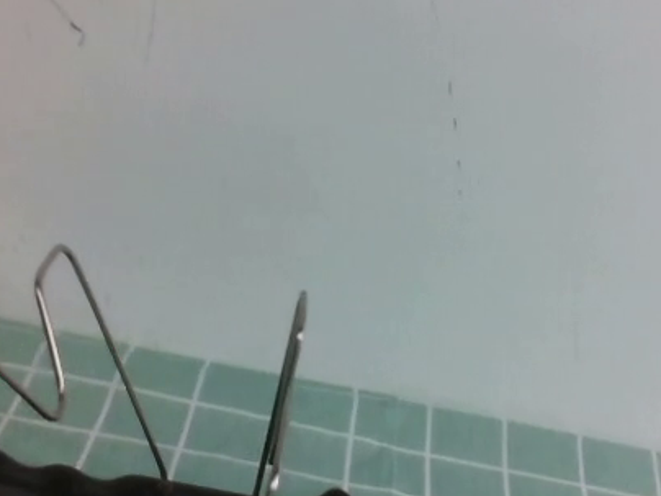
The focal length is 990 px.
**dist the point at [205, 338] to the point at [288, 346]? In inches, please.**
roughly 2.1 in

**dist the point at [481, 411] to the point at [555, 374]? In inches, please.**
roughly 2.1 in

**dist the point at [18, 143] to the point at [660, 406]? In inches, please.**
roughly 16.1 in

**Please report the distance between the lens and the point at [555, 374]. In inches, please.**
roughly 23.7 in

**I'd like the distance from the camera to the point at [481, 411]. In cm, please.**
roughly 62.0 cm

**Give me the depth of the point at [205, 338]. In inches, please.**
roughly 24.2 in

